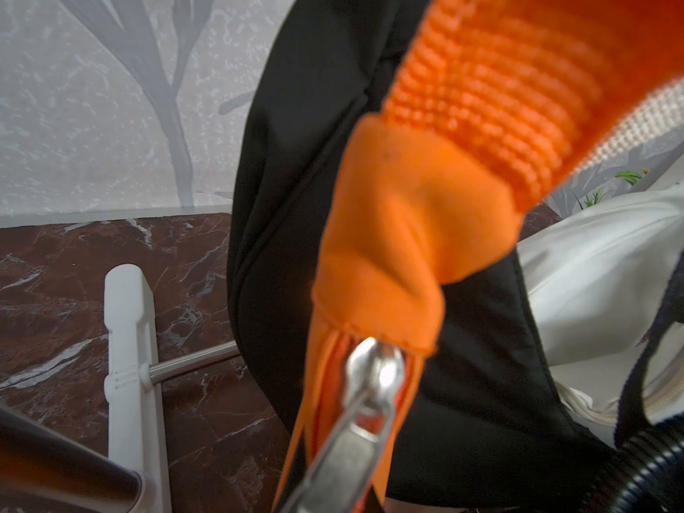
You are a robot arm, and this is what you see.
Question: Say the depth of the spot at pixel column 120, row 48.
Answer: approx. 29.0 centimeters

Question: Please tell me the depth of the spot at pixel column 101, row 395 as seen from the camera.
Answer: approx. 24.9 centimeters

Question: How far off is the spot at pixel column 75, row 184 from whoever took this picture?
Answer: approx. 36.0 centimeters

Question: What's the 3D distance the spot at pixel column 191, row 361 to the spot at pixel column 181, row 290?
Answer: approx. 10.6 centimeters

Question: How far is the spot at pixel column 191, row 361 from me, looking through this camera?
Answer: approx. 25.5 centimeters

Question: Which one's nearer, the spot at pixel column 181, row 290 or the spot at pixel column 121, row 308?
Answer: the spot at pixel column 121, row 308

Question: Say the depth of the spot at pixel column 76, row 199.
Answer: approx. 37.3 centimeters

